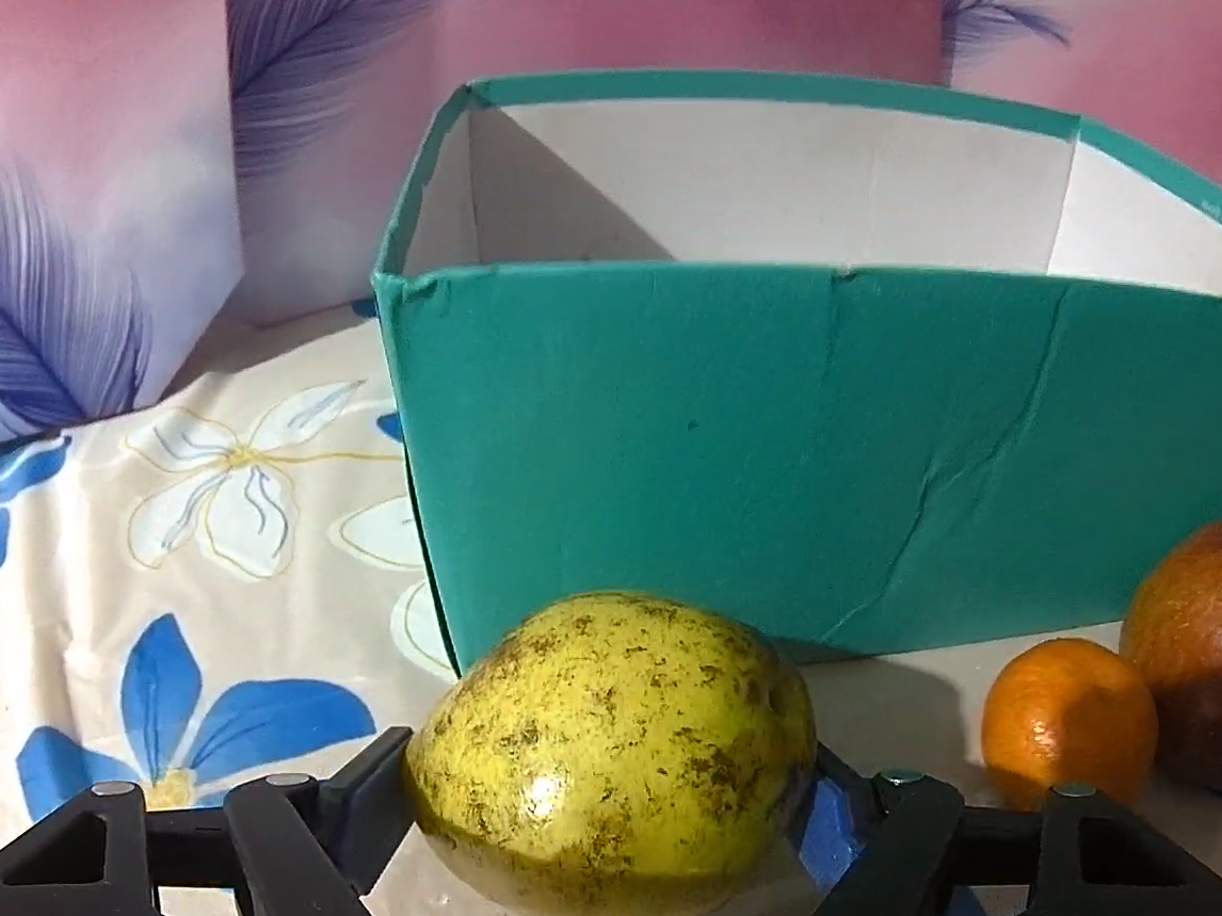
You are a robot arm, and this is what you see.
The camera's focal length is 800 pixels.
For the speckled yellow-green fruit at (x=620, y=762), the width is 5.1 centimetres.
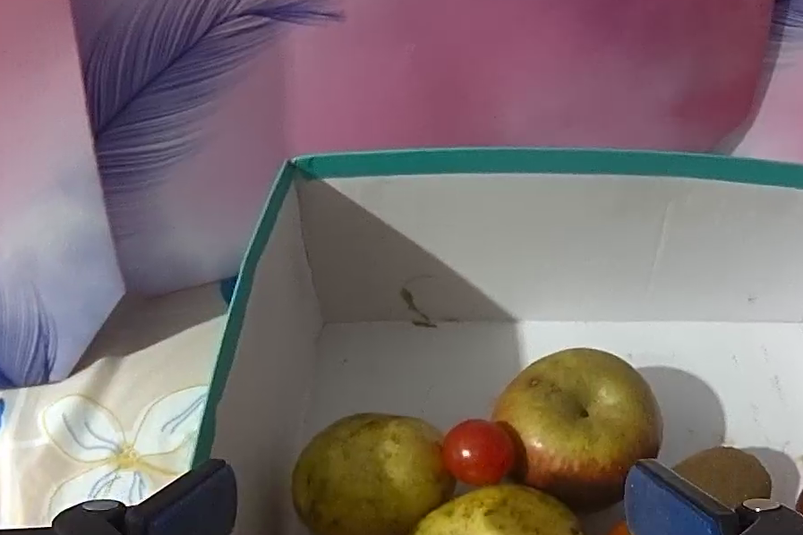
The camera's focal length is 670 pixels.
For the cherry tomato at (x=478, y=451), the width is 2.6 centimetres.
